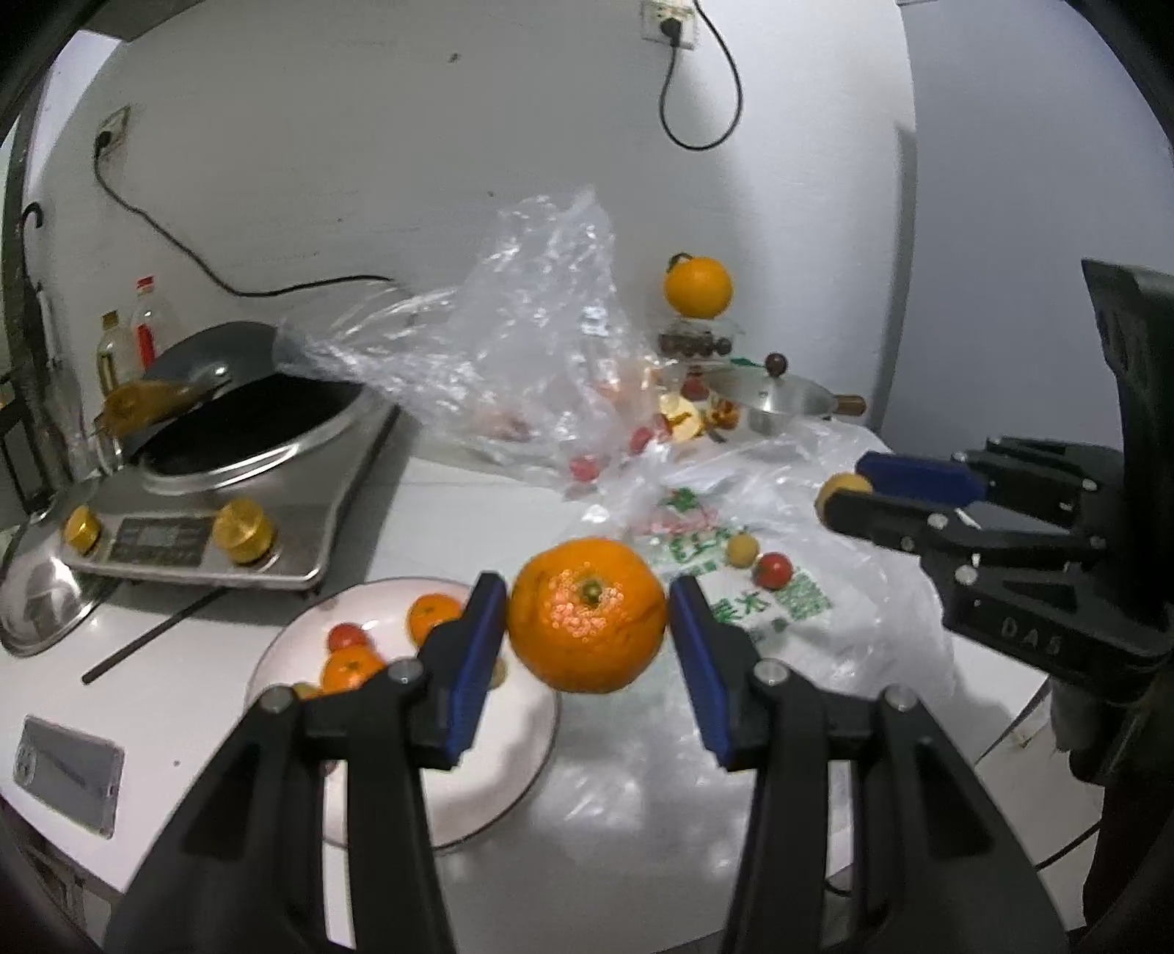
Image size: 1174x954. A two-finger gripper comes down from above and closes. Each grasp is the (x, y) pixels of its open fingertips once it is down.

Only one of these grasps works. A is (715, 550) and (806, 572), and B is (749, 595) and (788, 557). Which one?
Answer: B

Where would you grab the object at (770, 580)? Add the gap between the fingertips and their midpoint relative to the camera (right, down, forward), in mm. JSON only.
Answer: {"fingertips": [[725, 565], [817, 586]], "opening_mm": 74, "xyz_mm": [139, 76, 308]}

